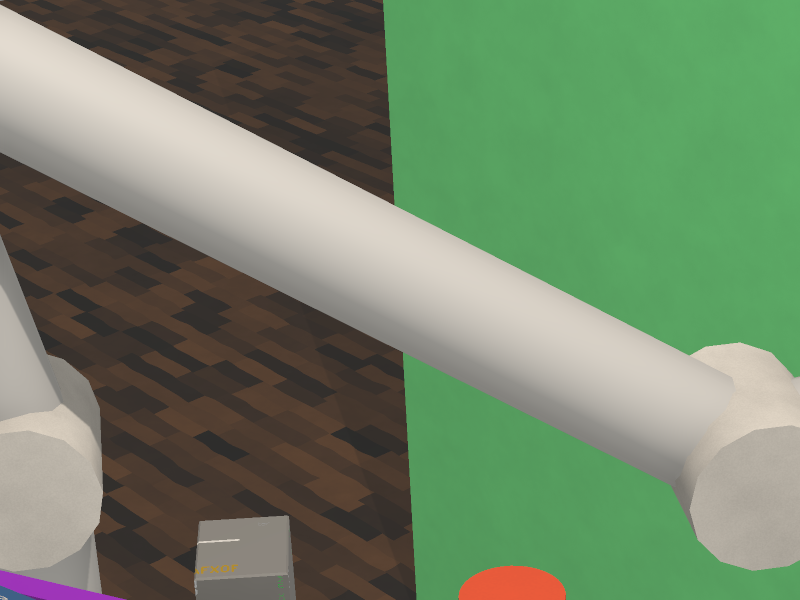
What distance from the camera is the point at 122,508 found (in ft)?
8.834

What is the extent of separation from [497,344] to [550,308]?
1.13 inches

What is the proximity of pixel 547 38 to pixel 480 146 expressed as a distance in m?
0.162

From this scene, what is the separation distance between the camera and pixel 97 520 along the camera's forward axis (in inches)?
38.29

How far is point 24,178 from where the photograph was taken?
3.664 m

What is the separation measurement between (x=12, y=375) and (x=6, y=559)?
8.6cm

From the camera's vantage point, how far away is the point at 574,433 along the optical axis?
3.104 feet

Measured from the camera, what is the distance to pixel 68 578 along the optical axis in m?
1.002

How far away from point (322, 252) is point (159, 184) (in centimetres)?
7.3

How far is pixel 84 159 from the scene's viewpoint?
2.924ft

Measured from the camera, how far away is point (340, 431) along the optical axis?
2.838 m

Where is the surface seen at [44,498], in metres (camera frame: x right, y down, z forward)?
(-0.157, 0.088, 0.964)

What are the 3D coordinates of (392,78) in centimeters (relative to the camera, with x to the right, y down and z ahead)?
(-0.7, -21.8, 215.2)

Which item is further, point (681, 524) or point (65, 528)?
point (681, 524)

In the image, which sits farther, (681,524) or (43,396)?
(681,524)

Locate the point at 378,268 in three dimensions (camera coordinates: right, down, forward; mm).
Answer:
(-9, -13, 909)

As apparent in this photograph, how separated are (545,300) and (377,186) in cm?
263.6

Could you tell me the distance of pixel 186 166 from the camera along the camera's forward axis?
0.894 metres

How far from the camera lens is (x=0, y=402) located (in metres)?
0.954

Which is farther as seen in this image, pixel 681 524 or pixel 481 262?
pixel 681 524

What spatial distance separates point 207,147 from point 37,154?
0.069 meters
